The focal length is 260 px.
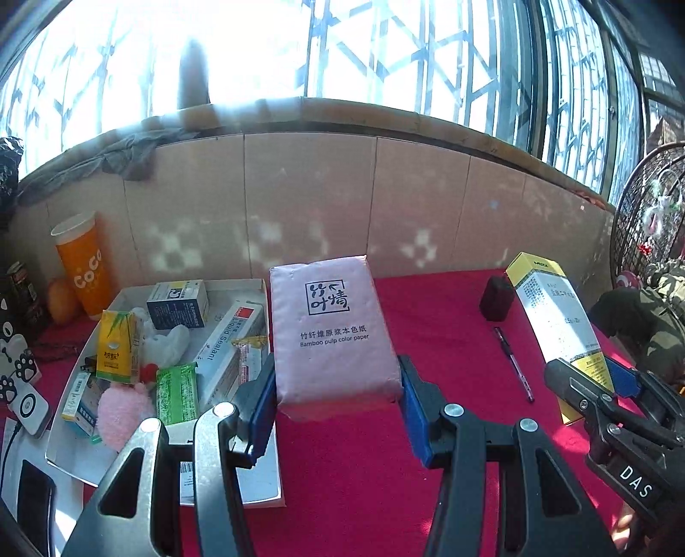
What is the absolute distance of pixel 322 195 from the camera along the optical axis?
1.255 feet

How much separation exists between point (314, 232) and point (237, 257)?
0.130 meters

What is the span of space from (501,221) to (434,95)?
0.380 meters

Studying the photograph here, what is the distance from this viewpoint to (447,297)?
1.454 ft

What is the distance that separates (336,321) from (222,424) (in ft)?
0.200

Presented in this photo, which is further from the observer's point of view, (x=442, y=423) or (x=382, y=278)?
(x=382, y=278)

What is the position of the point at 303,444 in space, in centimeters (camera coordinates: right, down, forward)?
(-3.3, 14.5, 21.6)

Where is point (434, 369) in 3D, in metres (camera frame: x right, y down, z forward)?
(0.119, 0.098, 0.304)

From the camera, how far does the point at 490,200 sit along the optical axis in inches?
18.46

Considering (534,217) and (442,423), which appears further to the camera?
(534,217)

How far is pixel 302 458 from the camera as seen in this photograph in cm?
20.4

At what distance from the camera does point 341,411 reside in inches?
3.85

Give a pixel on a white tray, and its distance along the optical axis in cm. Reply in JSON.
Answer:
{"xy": [129, 296], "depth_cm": 32.5}

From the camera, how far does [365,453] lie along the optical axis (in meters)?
0.211

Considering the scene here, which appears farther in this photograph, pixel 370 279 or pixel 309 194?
pixel 309 194

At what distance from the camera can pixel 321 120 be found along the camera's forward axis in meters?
0.350

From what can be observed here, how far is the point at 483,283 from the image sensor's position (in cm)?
49.3

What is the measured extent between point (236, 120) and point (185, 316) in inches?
11.61
